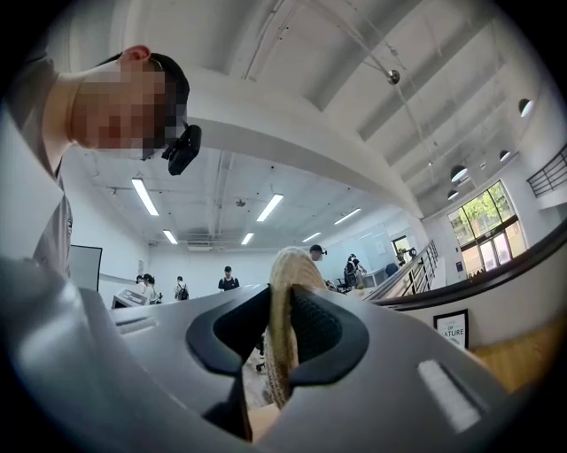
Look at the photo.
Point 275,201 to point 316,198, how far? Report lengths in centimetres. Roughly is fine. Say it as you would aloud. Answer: Two hundred thirty-three centimetres.
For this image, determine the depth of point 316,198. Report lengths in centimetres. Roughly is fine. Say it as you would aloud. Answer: Four hundred seventy-one centimetres.
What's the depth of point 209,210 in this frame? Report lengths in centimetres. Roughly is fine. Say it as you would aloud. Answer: Three hundred seventy-one centimetres.
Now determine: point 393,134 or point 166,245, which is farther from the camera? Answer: Point 166,245.
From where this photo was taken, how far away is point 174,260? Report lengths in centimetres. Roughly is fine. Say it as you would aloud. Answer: Four hundred forty-four centimetres.
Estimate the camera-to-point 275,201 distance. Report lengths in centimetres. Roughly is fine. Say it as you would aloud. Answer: Two hundred eighty-eight centimetres.
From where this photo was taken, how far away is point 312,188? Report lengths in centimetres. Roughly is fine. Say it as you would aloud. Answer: Four hundred ten centimetres.
